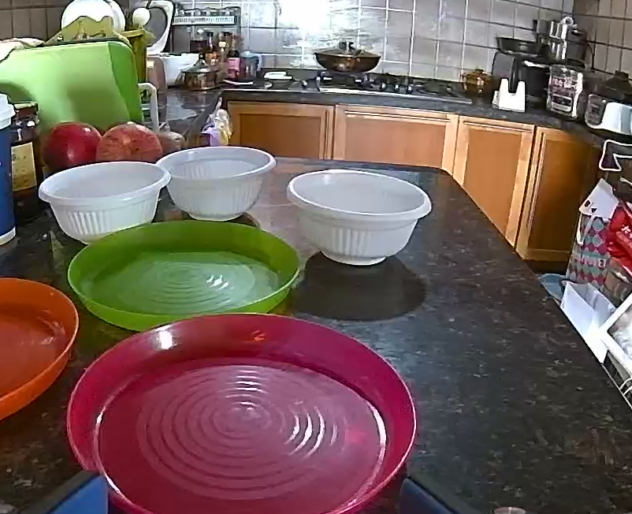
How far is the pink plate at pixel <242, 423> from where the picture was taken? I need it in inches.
12.6 inches
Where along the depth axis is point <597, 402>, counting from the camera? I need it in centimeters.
36.1 centimeters
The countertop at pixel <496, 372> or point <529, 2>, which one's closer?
The countertop at pixel <496, 372>
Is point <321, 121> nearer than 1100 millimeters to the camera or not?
No
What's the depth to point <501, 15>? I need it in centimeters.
319.3 centimeters
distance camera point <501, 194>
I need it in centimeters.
300.0 centimeters
